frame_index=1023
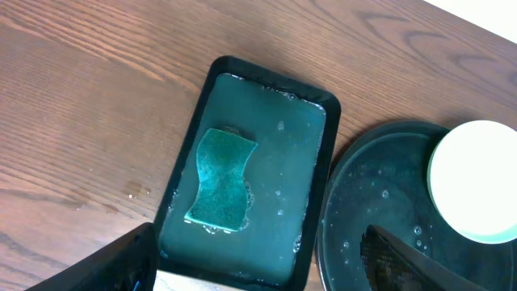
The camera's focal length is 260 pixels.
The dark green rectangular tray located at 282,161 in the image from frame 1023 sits thirty-seven centimetres from the camera.
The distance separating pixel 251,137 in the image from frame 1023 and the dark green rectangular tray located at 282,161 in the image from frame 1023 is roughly five centimetres.
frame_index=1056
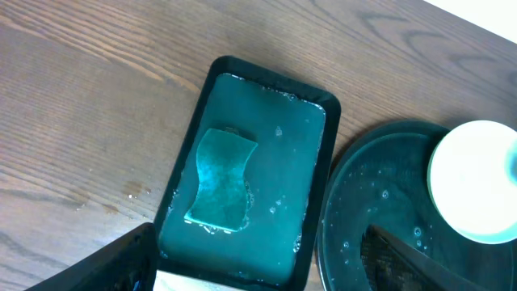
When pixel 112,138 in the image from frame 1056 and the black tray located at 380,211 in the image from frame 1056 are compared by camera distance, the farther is the black tray located at 380,211 in the image from frame 1056.
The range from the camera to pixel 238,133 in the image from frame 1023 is thirty-six centimetres.
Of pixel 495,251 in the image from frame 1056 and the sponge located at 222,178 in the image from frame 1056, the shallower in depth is the sponge located at 222,178 in the image from frame 1056.
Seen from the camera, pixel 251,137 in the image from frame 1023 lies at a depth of thirty-six centimetres.
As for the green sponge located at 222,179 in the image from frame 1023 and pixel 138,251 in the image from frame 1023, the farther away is the green sponge located at 222,179 in the image from frame 1023.
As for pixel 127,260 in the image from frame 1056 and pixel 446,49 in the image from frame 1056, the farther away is pixel 446,49 in the image from frame 1056.
